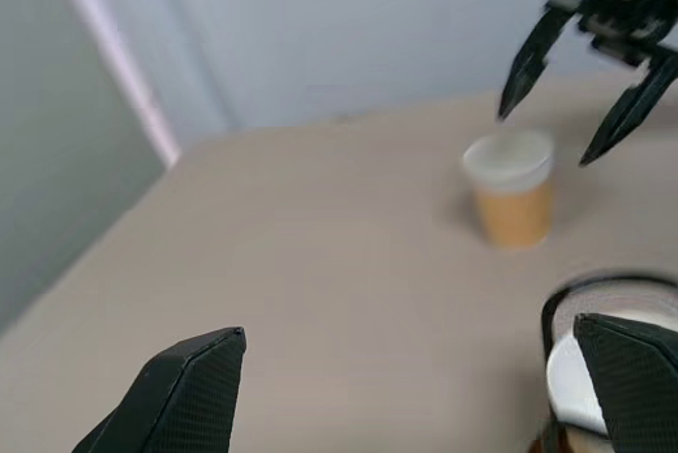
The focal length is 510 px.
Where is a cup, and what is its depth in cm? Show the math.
Position in the image: (509, 165)
Endpoints: (475, 189), (552, 189)
Span in pixels = 552 − 475 = 77 px
Physical span ≈ 5.7 cm
Distance = focal length × physical span ÷ span in pixels = 510 × 5.7 ÷ 77 = 37.8 cm
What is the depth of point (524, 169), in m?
0.372
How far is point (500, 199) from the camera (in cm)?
38.9
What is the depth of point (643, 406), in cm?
8.0
